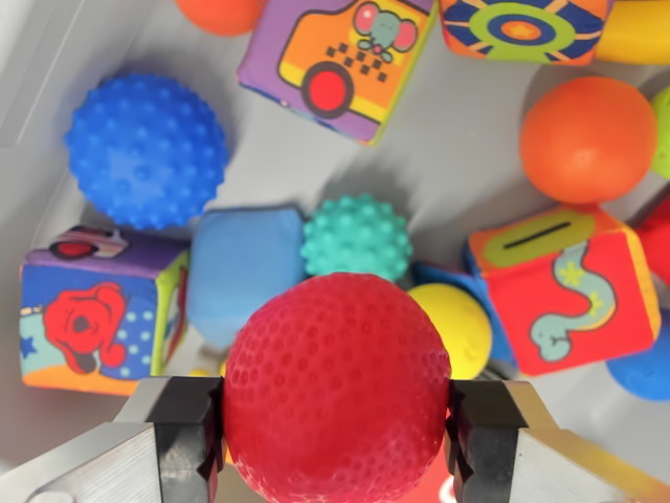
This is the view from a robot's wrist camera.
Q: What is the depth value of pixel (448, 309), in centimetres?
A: 29.8 cm
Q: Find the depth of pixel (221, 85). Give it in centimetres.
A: 33.1 cm
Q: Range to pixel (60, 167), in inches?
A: 12.8 in
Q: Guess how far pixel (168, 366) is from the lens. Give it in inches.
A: 15.3 in
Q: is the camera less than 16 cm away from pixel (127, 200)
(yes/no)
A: No
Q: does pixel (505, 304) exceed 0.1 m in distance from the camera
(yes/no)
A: Yes
